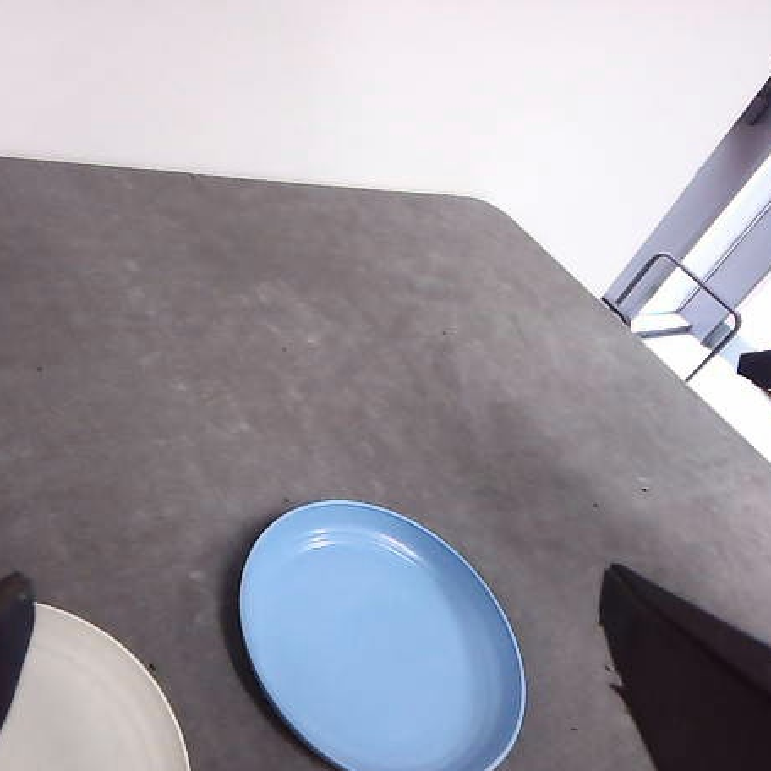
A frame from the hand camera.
> Is the white plate at 92,739 nearer the camera than the blue plate at 381,641, or is it the reverse?
A: the white plate
B: the blue plate
A
> the blue plate at 381,641 how wide
A: 35cm
B: 20cm
B
